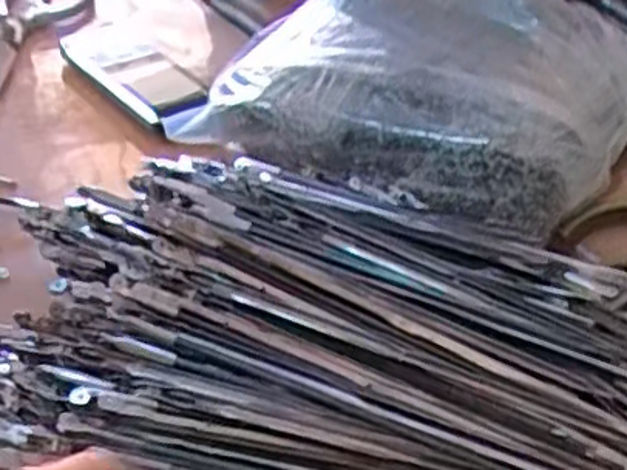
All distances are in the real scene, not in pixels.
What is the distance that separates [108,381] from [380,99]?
26.7 cm

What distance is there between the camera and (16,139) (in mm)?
560

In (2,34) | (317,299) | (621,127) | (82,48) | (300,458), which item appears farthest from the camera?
(82,48)

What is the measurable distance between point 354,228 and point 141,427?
0.421 ft

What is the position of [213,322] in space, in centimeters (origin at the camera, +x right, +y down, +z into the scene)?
(-3.6, 3.1, 31.6)

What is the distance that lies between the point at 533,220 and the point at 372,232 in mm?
151

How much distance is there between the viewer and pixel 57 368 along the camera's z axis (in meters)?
0.300

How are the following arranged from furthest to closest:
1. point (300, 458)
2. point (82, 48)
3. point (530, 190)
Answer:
point (82, 48) > point (530, 190) > point (300, 458)

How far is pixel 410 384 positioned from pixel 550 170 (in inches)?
8.00

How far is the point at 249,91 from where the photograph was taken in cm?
51.2

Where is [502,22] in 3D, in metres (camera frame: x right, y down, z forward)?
(0.119, -0.133, 0.578)

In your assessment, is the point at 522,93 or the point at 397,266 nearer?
the point at 397,266

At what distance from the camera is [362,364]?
314mm

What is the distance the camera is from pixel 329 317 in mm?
323

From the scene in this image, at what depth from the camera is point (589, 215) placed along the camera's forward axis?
509mm

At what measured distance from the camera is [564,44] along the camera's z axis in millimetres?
568

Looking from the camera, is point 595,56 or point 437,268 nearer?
point 437,268

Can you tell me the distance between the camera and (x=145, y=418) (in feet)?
0.951

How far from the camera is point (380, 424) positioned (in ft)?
0.994

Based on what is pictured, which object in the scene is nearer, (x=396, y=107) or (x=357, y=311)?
(x=357, y=311)

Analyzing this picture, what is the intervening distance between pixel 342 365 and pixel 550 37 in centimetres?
33.6

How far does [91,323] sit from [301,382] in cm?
8.1

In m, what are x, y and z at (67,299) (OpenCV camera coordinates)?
(-0.094, 0.025, 0.339)
